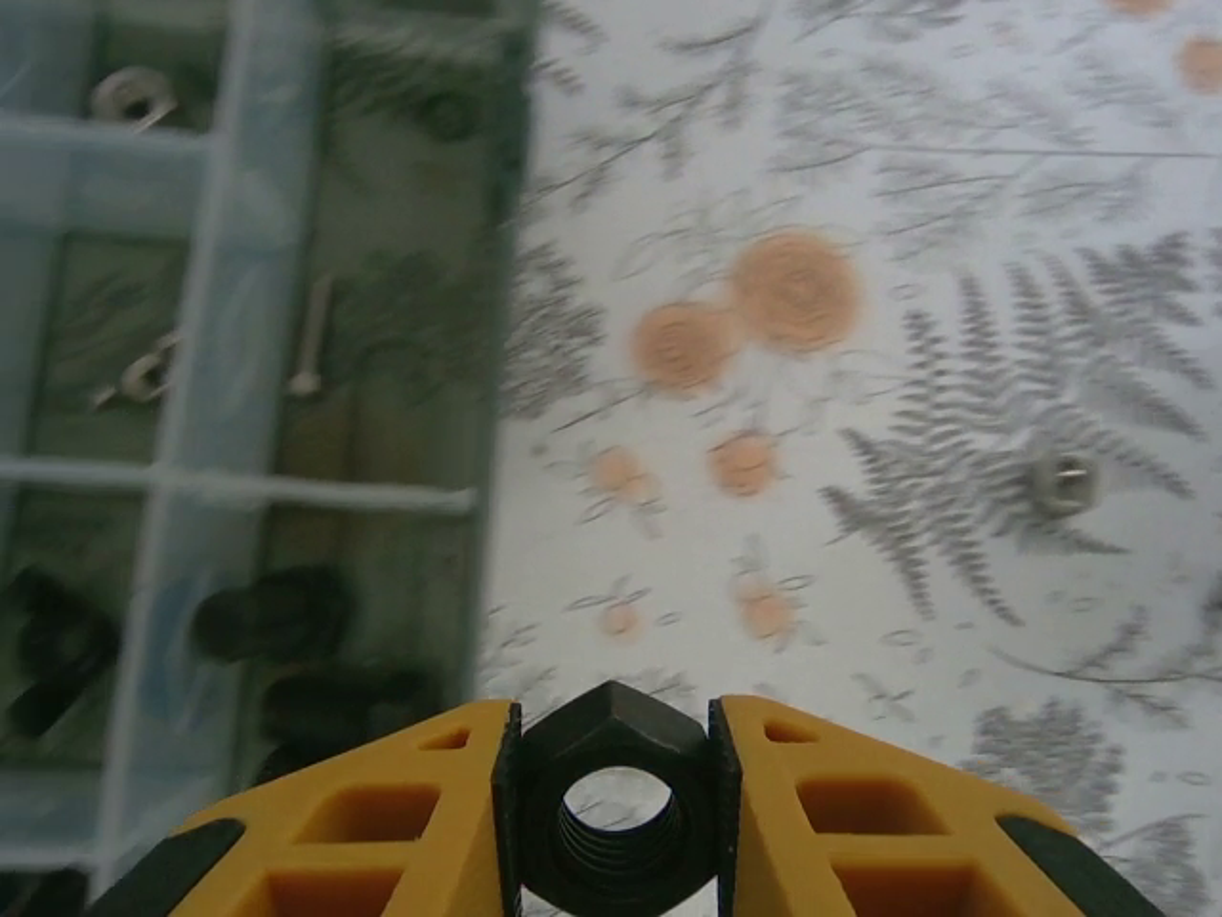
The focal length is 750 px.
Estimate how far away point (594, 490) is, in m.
0.217
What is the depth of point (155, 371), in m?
0.208
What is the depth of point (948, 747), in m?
0.216
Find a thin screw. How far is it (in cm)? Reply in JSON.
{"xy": [308, 381], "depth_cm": 20.9}
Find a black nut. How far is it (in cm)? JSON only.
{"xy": [646, 868], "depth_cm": 9.1}
